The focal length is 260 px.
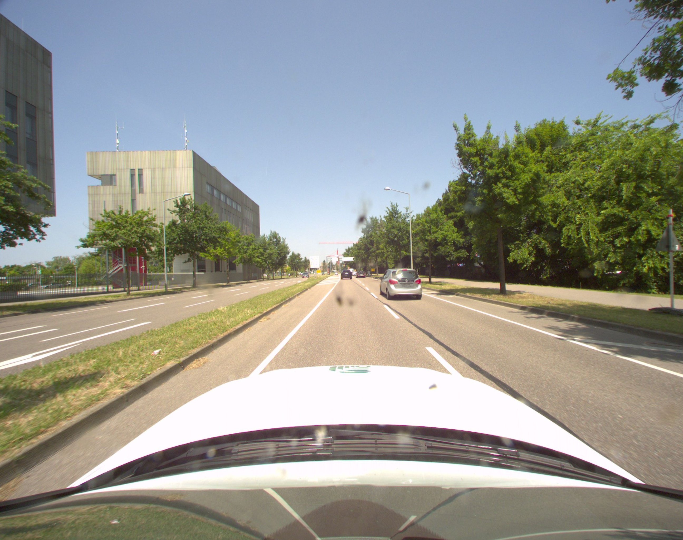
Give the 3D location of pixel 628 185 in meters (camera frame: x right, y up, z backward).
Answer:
(14.58, 4.23, -13.23)

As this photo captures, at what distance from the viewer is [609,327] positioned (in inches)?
245

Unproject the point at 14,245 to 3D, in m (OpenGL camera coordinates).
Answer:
(-17.10, 1.17, -13.19)

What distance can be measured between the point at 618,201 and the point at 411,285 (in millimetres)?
13350

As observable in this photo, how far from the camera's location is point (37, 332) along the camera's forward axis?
25.3 ft

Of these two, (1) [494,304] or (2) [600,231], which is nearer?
(1) [494,304]

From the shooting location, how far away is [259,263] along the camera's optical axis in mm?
69108

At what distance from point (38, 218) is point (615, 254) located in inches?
1242

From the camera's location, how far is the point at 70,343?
5.91 metres

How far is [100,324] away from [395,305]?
34.4 feet

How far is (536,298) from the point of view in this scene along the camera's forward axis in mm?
11097

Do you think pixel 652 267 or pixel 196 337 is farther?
pixel 652 267

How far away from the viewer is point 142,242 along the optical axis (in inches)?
865

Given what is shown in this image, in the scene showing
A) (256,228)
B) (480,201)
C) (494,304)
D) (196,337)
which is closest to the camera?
(196,337)

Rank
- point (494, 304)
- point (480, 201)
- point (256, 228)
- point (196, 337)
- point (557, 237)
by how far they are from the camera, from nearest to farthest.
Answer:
1. point (196, 337)
2. point (494, 304)
3. point (480, 201)
4. point (557, 237)
5. point (256, 228)

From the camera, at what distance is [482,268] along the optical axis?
117 ft

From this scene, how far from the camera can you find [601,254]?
14.2 meters

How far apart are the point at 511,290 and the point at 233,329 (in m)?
14.5

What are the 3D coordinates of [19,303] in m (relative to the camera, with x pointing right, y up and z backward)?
(-23.70, -2.51, -18.53)

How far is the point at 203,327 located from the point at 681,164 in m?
10.7

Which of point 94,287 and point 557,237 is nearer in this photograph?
point 557,237

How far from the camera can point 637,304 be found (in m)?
8.92

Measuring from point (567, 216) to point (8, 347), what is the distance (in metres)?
27.3
